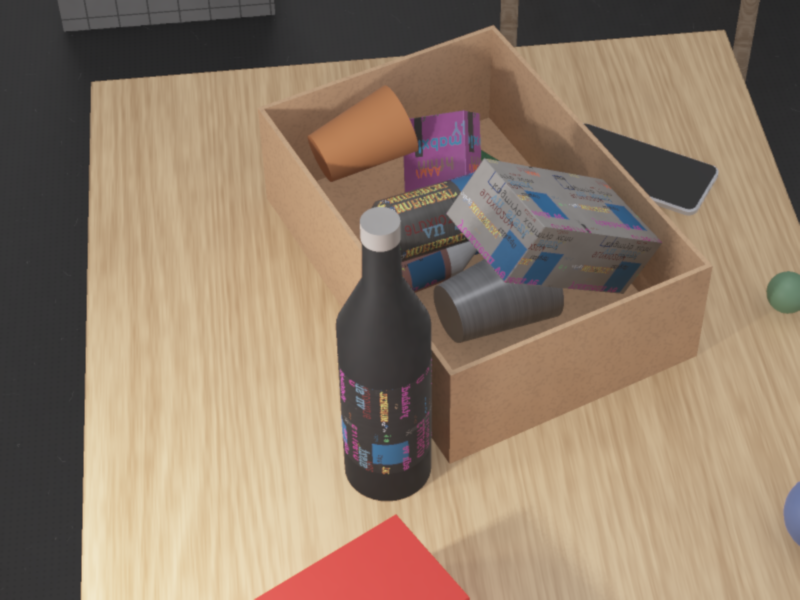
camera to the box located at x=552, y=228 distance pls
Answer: 4.6 feet from the camera.
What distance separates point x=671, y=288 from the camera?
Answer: Close to 4.8 feet.
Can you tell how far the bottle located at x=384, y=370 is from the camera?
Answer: The camera is 4.3 feet from the bottle located at x=384, y=370.
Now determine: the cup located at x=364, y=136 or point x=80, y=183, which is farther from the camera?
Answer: Probably point x=80, y=183.
